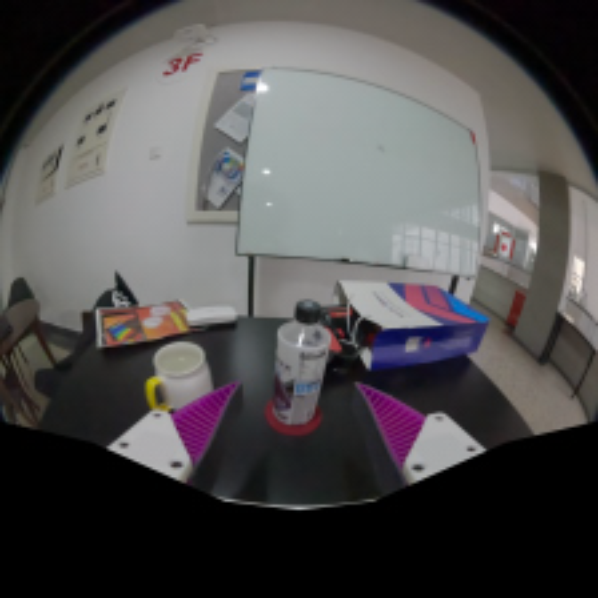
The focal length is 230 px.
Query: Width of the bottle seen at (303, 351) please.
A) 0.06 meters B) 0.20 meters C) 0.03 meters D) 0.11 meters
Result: A) 0.06 meters
